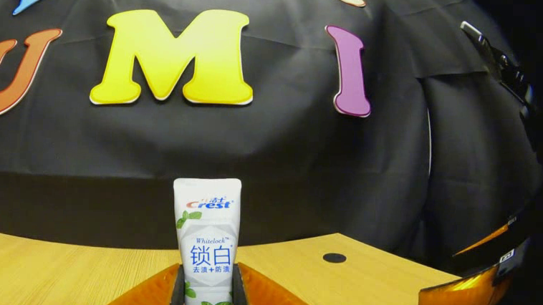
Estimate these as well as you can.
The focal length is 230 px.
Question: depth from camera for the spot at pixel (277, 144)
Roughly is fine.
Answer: 460 millimeters

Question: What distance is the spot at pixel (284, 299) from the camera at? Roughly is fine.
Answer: 90 millimeters

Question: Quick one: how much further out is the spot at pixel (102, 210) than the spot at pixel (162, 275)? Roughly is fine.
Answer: 200 millimeters

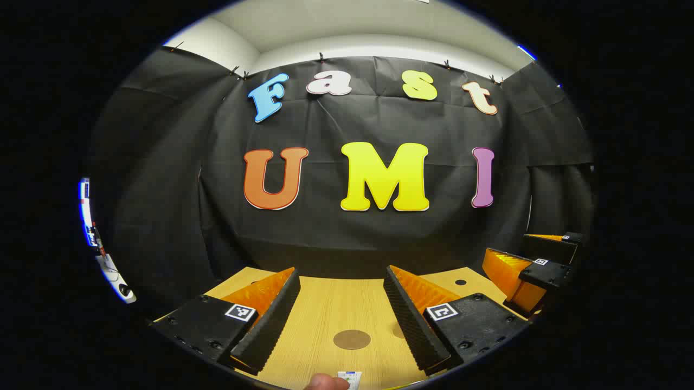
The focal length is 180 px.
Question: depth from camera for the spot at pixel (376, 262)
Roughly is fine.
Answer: 603 millimeters

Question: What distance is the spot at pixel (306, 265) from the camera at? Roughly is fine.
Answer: 610 millimeters

